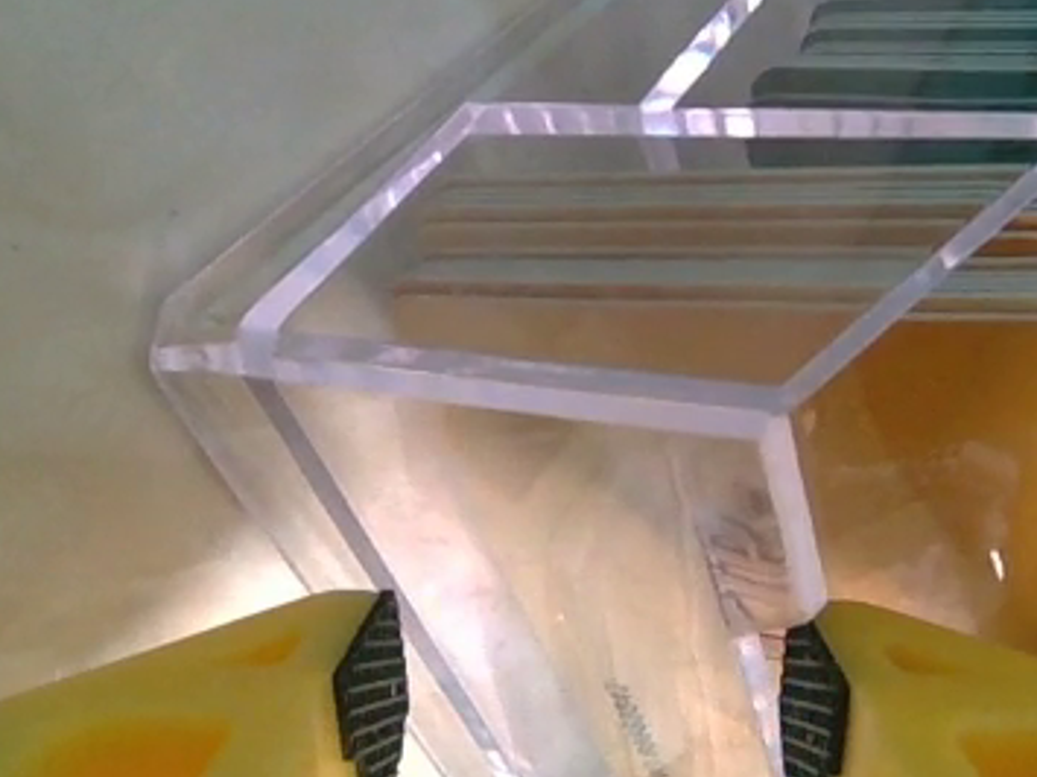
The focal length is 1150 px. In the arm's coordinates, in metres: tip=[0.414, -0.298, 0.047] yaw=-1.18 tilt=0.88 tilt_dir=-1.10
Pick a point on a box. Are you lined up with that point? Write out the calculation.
Box: pixel (635, 366)
Where the gripper would land if it went straight down: (521, 606)
Error right in the picture ~ -0.002 m
Error up in the picture ~ 0.029 m
Picture right, in the arm's axes = (cos(yaw), sin(yaw)) = (cos(-1.18), sin(-1.18)) = (0.381, -0.925)
Picture up, in the arm's axes = (-sin(yaw), cos(yaw)) = (0.925, 0.381)
Move = error right * picture right + error up * picture up = -0.002 * (0.381, -0.925) + 0.029 * (0.925, 0.381) = (0.026, 0.013) m
New position = tip + move = (0.414, -0.298) + (0.026, 0.013) = (0.440, -0.285) m
Distance to move = sqrt(0.026**2 + 0.013**2) = 0.029 m
Lined up (within 0.02 m)? 0.029 >= 0.02, so no
